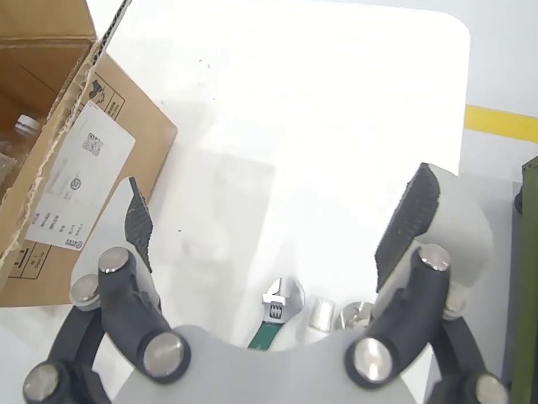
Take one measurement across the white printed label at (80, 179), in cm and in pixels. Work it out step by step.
Real size: about 12.4 cm
Endpoints: (48, 244), (110, 119)
Apparent size = sqrt((110 - 48)^2 + (244 - 119)^2) = 140 px
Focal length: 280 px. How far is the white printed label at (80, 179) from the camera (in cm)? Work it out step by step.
Distance = focal length * real size / apparent size = 280 * 12.4 / 140 = 24.8 cm
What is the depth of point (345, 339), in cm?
6.1
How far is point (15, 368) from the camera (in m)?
0.300
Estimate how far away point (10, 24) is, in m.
0.261
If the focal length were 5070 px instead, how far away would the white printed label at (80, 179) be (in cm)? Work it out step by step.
Distance = focal length * real size / apparent size = 5070 * 12.4 / 140 = 449.1 cm
